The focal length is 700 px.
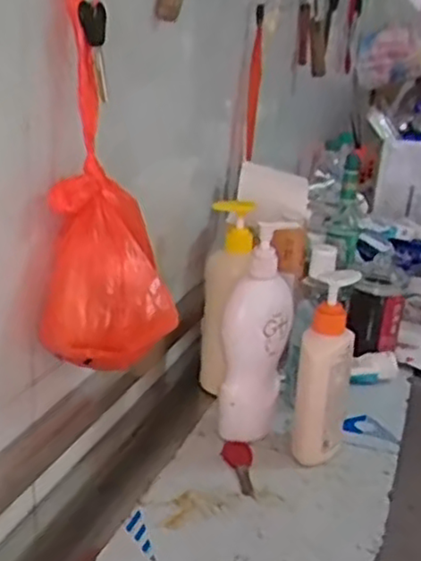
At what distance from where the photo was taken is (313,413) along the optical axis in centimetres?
67.0

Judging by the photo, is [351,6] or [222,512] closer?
[222,512]

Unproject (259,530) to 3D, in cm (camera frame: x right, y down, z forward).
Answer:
(4.2, 21.2, 59.3)

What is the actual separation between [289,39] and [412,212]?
1.450 feet

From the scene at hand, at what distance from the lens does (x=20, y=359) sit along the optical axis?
1.766 feet

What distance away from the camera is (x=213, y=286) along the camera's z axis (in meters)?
0.783

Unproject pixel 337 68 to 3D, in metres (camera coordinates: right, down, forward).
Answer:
(0.275, -0.460, 1.564)

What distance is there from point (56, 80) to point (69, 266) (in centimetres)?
13.5

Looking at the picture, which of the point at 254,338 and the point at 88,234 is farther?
the point at 254,338

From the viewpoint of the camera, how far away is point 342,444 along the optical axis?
720 mm

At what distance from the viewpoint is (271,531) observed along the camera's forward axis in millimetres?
591

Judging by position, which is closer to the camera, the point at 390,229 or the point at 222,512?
the point at 222,512

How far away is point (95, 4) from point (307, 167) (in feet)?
3.024

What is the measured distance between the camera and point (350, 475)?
67.4 cm

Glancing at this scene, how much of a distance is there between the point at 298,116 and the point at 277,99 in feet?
0.185

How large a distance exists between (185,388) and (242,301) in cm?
19.4

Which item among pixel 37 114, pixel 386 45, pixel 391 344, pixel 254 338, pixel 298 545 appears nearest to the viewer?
pixel 37 114

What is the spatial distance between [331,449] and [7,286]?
35.8cm

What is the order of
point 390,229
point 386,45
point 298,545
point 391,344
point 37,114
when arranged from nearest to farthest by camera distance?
point 37,114 → point 298,545 → point 391,344 → point 390,229 → point 386,45

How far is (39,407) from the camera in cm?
57.1

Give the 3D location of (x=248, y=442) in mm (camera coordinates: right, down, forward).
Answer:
(39, 165, 711)

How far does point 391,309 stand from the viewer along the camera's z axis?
2.848 feet

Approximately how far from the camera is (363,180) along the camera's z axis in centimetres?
161.5
